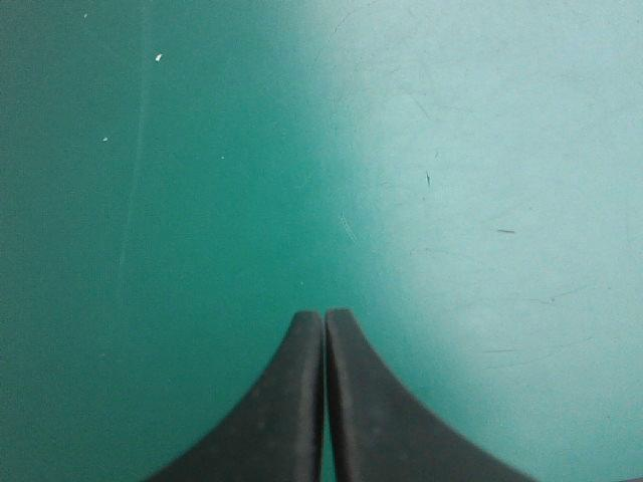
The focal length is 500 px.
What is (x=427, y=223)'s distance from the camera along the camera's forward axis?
0.278m

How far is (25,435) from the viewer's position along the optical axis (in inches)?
11.64

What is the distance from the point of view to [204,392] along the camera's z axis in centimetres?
28.0

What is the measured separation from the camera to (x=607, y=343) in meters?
0.246

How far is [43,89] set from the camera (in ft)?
1.170

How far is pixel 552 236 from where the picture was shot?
26.4cm

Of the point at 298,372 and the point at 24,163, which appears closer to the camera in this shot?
the point at 298,372

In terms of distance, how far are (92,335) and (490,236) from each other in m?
0.240

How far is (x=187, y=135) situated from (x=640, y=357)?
0.924ft

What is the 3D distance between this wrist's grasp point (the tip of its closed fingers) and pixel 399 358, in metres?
0.156

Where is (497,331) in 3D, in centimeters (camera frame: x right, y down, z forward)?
(9.3, 6.0, 25.7)

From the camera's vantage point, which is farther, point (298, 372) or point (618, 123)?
point (618, 123)

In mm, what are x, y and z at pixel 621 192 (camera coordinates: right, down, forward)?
(159, -13, 262)

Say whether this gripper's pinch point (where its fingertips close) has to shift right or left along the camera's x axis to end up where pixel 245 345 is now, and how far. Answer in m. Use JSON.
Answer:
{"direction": "left", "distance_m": 0.042}

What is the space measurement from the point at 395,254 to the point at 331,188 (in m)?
0.055

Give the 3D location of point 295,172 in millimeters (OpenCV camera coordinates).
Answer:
(-13, -27, 302)

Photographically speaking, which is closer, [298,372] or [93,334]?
[298,372]

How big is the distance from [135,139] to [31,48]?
120mm

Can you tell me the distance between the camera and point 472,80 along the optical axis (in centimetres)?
29.4

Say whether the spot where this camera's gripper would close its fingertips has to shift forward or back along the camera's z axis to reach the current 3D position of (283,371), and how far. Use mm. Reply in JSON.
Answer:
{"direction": "back", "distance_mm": 32}

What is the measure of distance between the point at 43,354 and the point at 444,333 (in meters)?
0.239

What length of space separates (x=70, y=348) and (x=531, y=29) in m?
0.335

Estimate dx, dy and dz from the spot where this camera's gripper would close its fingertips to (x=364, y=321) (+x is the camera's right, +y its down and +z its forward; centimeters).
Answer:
(2.4, 2.6, 15.2)

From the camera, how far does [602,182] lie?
0.265 metres

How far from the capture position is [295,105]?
0.314 metres
